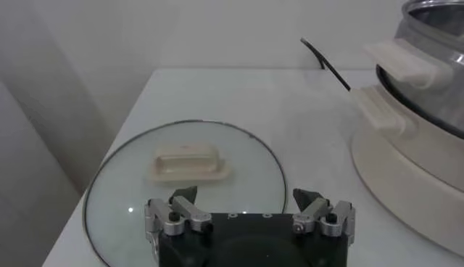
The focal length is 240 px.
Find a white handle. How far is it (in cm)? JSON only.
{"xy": [416, 69], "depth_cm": 22.2}
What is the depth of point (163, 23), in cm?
56.2
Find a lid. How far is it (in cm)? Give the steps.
Location: (250, 191)
Edge pixels: (84, 227), (268, 148)
Apparent size = sqrt((268 - 84)^2 + (227 - 148)^2) = 200 px
Physical size ≈ 28.7 cm
Distance = focal length * physical size / apparent size = 240 * 28.7 / 200 = 34.4 cm
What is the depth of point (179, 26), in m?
0.567
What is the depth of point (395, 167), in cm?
29.6
